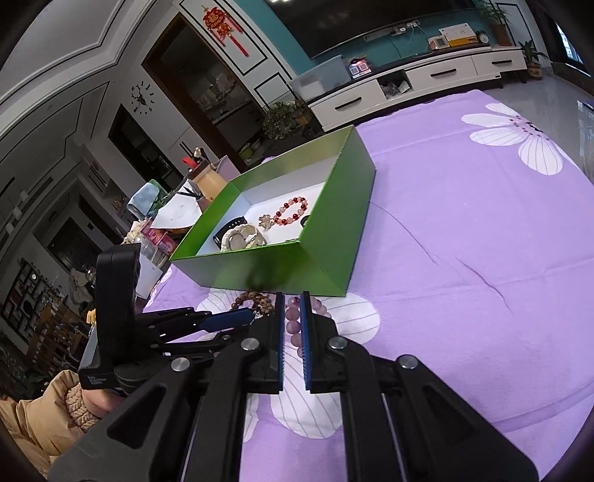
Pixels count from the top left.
| nearest to cam (the spot at (250, 174)|the spot at (306, 339)) | the spot at (306, 339) |
